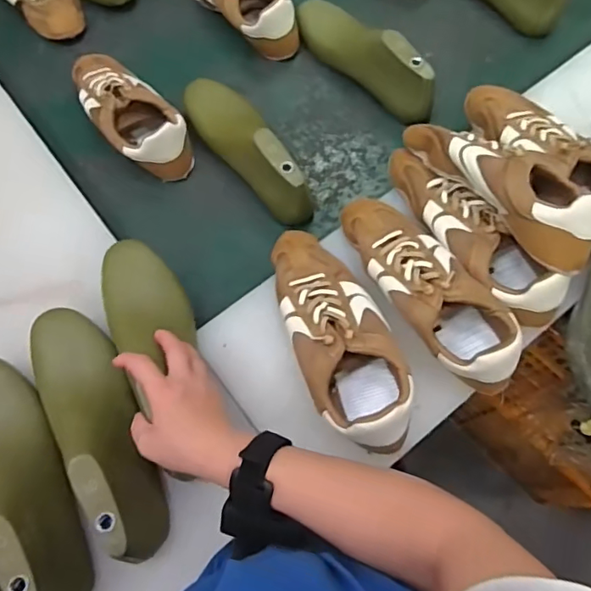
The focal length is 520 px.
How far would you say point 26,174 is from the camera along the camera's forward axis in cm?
66.1

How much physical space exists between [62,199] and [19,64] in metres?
0.281

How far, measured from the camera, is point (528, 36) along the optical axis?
2.680ft

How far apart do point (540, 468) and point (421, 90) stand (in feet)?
2.598

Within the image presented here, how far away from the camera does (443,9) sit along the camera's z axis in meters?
0.839

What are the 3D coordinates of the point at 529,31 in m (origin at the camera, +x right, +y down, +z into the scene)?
(0.364, -0.411, 0.808)

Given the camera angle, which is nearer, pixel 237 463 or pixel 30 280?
pixel 237 463

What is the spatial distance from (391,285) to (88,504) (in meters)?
0.352

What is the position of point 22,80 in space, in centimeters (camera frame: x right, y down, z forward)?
(-41.2, -32.4, 76.2)

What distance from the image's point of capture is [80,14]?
0.817 metres

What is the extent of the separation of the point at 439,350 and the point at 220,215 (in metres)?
0.346

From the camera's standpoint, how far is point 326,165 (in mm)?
735

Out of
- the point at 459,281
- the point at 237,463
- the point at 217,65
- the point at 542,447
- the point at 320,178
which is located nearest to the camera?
the point at 237,463

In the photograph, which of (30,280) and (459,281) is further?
(30,280)

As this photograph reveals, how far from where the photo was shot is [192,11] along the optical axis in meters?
0.842

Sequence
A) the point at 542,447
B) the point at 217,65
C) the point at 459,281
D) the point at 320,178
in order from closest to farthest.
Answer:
the point at 459,281 < the point at 320,178 < the point at 217,65 < the point at 542,447

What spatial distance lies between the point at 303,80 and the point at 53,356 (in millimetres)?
543

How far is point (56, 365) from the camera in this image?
0.549 m

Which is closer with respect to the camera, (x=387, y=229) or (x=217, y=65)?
(x=387, y=229)

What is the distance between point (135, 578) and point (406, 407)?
0.310m

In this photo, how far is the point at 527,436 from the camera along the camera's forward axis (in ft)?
3.299

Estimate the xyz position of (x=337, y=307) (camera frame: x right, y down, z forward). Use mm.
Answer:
(44, 12, 558)

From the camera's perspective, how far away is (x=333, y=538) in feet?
1.232
